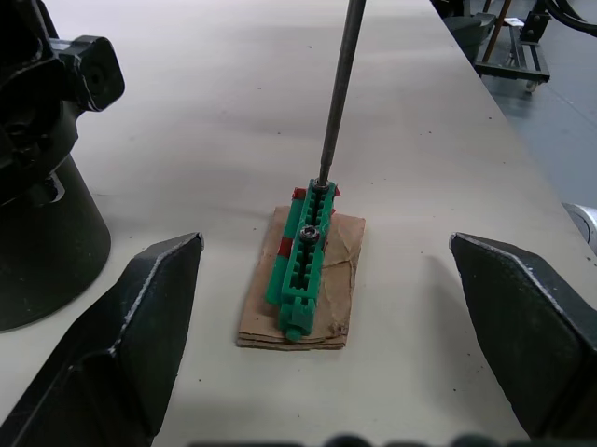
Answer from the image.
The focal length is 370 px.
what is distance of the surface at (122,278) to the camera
~7.3 cm
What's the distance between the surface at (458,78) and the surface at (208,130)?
~14.5 cm
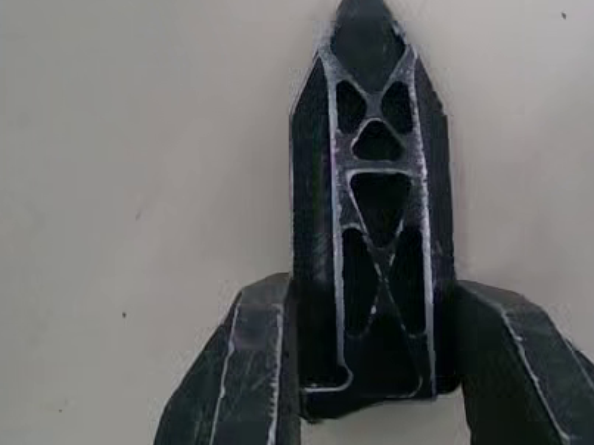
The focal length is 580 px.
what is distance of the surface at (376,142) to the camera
~9.4 cm
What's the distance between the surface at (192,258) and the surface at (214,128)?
~2.5 cm
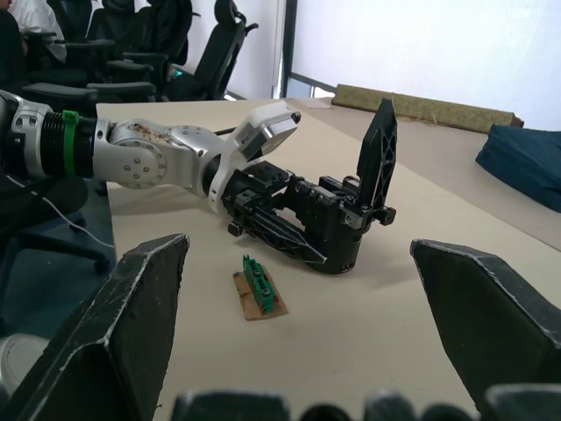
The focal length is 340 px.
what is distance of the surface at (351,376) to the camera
~20.1 cm
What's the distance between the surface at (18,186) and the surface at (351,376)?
~34.9 cm
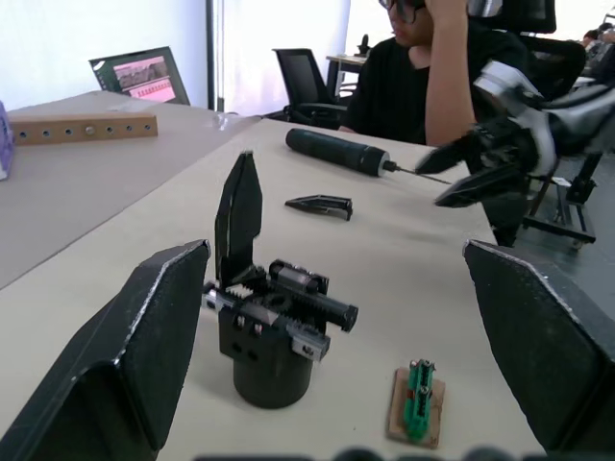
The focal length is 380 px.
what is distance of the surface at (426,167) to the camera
~41.8 cm
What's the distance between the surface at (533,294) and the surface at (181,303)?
~7.1 cm
